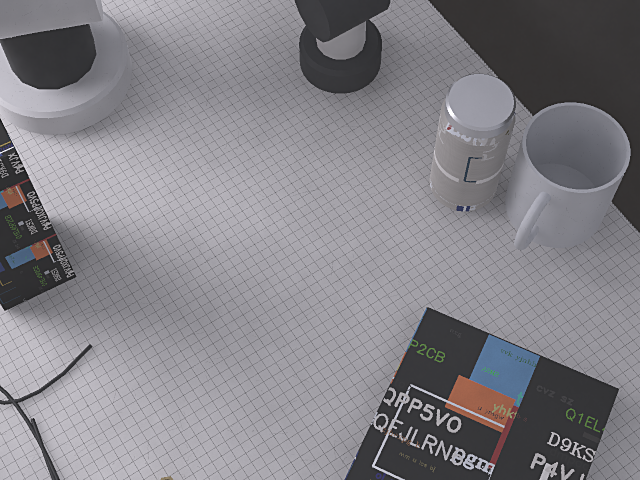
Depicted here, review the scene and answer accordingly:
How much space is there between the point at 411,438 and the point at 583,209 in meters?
0.237

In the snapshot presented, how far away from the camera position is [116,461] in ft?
2.790

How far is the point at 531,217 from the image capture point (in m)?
0.862

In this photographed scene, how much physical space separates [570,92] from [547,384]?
1.519ft

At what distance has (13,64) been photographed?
963mm

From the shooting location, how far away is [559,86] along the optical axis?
1.220m

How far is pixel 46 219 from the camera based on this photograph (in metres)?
0.834

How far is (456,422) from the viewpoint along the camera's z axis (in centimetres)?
84.0

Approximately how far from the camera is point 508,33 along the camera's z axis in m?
1.259

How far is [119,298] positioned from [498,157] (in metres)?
0.344

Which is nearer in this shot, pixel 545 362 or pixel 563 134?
pixel 545 362

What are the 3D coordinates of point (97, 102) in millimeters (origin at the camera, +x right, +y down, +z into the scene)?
(-204, -126, 977)

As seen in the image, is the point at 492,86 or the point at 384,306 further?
the point at 384,306

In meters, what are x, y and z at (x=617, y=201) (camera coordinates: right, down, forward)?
(0.346, -0.045, 1.237)

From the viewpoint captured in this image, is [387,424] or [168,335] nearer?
[387,424]

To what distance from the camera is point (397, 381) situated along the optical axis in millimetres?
856

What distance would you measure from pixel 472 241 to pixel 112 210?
324 millimetres
